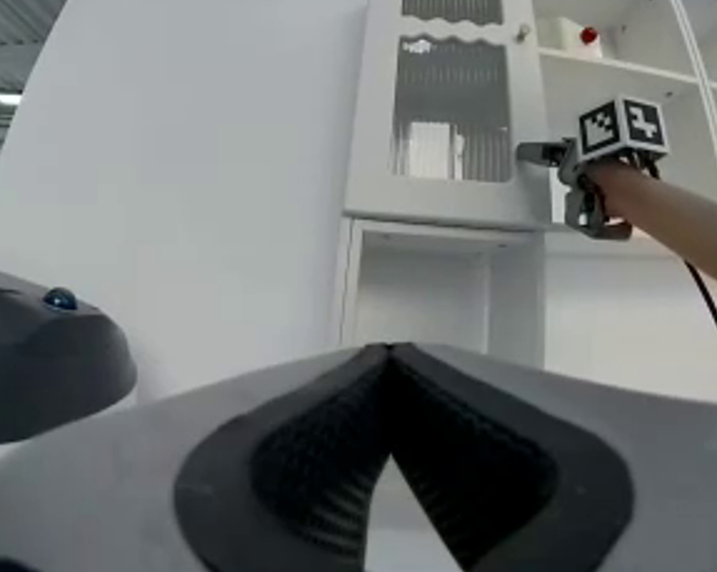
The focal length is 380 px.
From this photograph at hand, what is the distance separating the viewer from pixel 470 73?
1.665ft

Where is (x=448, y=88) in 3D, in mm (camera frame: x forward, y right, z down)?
(510, 139, -296)

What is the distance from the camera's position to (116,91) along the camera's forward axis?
2.628 feet

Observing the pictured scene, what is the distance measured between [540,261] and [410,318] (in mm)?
296

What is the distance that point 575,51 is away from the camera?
53.1cm

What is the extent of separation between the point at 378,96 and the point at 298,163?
0.31m

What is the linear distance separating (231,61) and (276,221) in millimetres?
429

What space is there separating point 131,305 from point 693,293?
50.42 inches

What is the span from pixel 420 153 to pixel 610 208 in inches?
10.46

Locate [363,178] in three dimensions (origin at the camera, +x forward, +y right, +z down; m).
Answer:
(0.509, 0.006, -0.147)

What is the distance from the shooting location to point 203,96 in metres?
0.79

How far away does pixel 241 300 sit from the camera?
77.3 cm

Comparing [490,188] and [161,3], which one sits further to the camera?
[161,3]

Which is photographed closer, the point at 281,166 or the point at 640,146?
the point at 640,146

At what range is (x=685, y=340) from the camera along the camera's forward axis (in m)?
0.74

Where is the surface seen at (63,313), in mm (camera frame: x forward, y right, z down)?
(418, -358, 55)

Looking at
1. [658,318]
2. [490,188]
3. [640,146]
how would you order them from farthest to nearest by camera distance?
1. [658,318]
2. [490,188]
3. [640,146]

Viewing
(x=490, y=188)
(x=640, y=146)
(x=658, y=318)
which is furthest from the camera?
(x=658, y=318)

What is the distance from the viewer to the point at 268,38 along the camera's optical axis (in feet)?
2.57

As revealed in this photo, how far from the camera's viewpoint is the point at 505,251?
62.2 centimetres

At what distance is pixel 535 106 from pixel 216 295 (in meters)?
0.70

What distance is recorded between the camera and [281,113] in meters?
0.78
